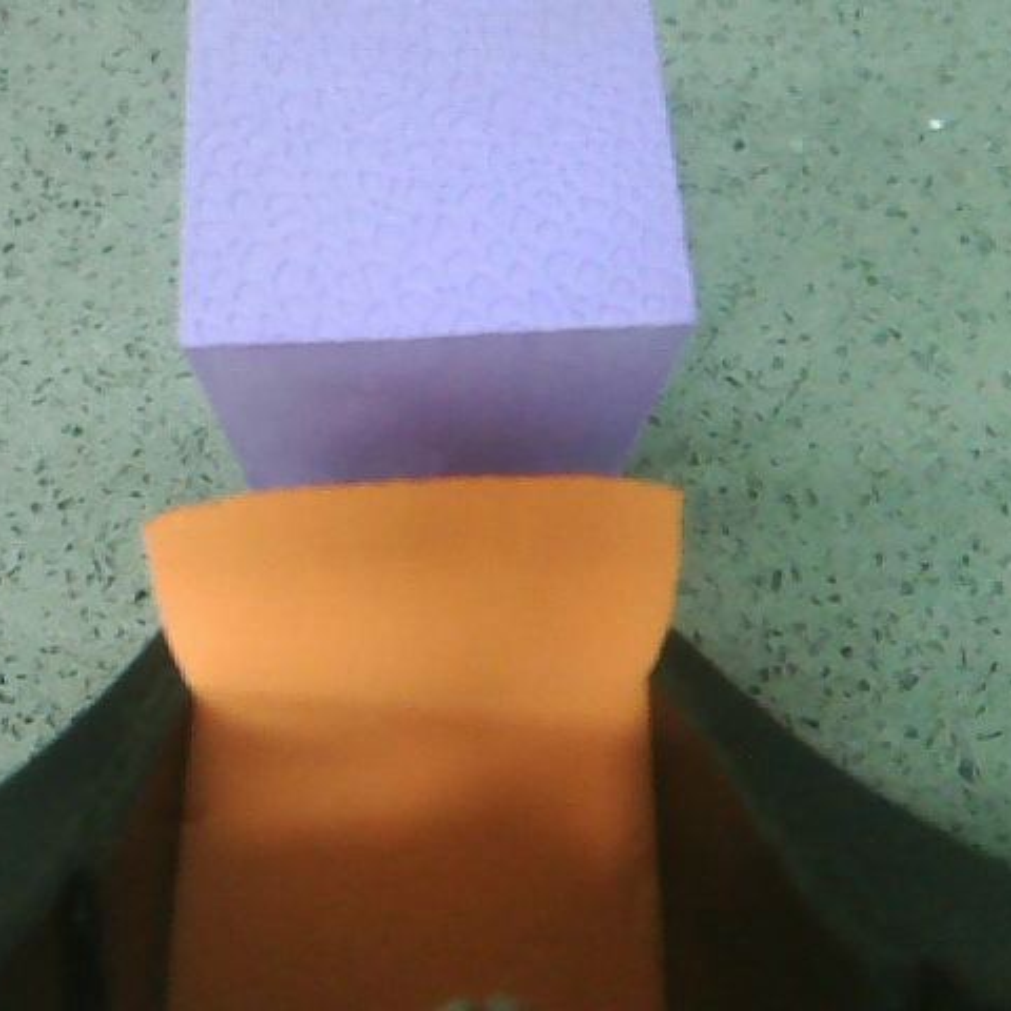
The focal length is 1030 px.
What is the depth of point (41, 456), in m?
0.178
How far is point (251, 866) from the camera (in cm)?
9.7
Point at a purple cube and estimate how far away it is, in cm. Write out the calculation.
Location: (437, 268)
Edges: (184, 244), (685, 244)
Size in the image = 685 - 184 = 501 px
True size ≈ 5.9 cm
Distance = focal length * true size / size in the image = 1030 * 5.9 / 501 = 12.1 cm
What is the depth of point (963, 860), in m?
0.073
